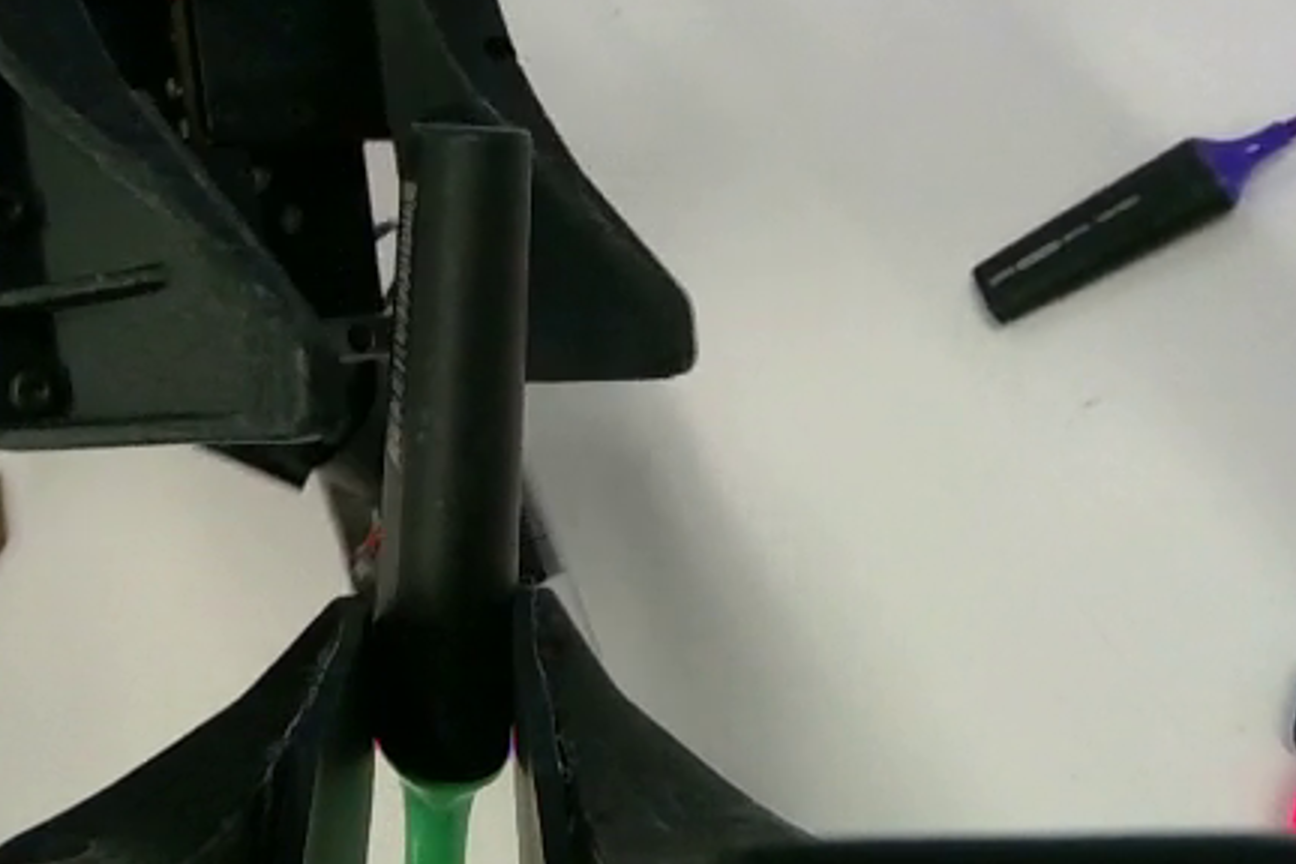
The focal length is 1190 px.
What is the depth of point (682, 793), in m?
0.082
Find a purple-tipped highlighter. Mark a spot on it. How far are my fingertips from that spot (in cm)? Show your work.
Where the fingertips would meet: pixel (446, 612), depth ≈ 14.9 cm
Purple-tipped highlighter: pixel (1192, 181), depth ≈ 34.4 cm
Forward = object depth − fingertip depth = 34.4 − 14.9 = 19.5 cm
Right of the fingertips ≈ 21.1 cm
Down from the fingertips ≈ -10.0 cm
Total distance = √(forward² + right² + down²) = √(19.5² + 21.1² + (-10.0)²) = 30.4 cm
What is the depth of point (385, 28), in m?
0.232
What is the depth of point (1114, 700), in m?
0.321
